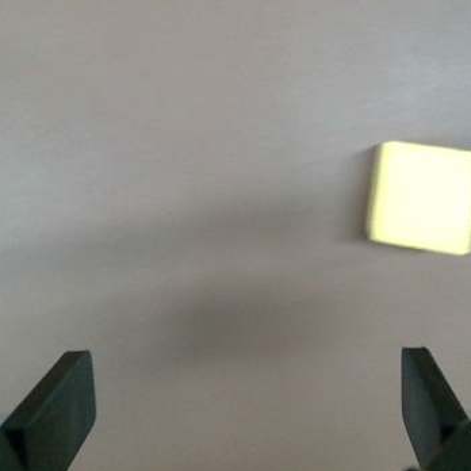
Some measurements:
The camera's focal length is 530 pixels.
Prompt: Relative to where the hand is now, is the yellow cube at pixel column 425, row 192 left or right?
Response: Right

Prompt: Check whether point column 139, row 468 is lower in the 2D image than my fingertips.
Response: Yes

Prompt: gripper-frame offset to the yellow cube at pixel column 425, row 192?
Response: Right 98 millimeters, up 25 millimeters and forward 156 millimeters

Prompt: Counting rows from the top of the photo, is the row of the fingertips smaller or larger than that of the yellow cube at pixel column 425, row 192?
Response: Larger

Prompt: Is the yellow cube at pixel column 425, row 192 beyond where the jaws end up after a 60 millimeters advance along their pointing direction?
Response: Yes

